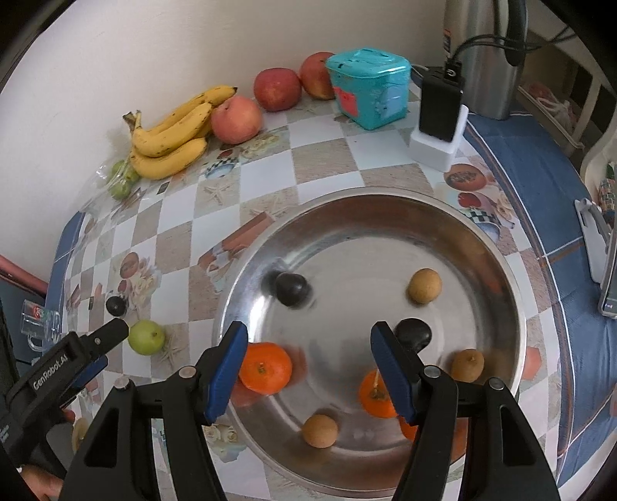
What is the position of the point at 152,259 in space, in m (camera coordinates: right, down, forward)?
(-0.202, -0.007, 0.261)

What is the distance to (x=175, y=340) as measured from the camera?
0.212 m

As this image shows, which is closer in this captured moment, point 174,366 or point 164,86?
point 174,366

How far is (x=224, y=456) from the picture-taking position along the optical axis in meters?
0.156

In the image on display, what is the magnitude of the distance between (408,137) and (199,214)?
266 millimetres

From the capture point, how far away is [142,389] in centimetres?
6.4

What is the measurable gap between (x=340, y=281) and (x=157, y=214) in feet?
0.904

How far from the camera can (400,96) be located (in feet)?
0.676

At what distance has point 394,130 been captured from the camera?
239 mm

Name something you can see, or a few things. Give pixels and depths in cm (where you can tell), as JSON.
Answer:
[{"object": "green fruit", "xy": [146, 336], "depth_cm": 18.7}, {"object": "teal box", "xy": [368, 87], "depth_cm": 18.7}, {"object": "steel bowl", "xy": [385, 200], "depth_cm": 17.5}, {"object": "charger", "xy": [440, 115], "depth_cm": 15.7}, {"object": "metal flask", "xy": [481, 58]}]

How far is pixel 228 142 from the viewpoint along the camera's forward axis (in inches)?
11.09

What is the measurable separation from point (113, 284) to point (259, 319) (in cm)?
27.3

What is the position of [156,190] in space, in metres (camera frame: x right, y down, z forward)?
(-0.243, -0.121, 0.313)

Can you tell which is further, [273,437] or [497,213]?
[497,213]

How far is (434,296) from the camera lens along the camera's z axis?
0.154 meters

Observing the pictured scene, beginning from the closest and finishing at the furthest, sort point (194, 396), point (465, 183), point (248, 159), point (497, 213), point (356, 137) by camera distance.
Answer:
1. point (194, 396)
2. point (497, 213)
3. point (465, 183)
4. point (356, 137)
5. point (248, 159)

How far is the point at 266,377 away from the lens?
0.484 ft

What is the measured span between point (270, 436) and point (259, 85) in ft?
1.348
